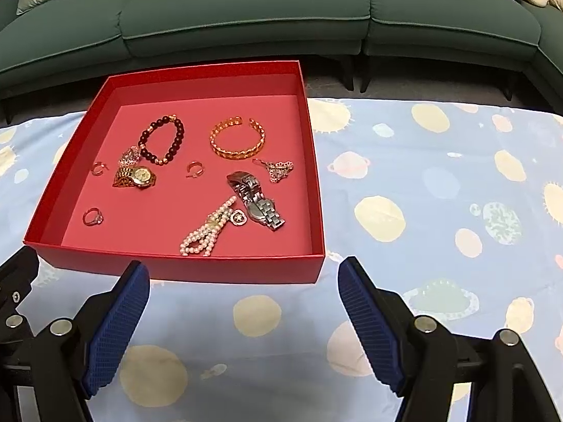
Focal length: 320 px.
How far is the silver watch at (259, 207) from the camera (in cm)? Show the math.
True size ≈ 6.2 cm
Opposite edges: (237, 171), (274, 230)
Size in the image = √((274 - 237)² + (230 - 171)²) = 70 px
Depth = focal length · true size / size in the image = 320 · 6.2 / 70 = 28.3 cm
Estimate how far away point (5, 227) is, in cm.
28.8
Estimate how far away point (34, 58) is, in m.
0.825
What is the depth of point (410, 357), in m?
0.064
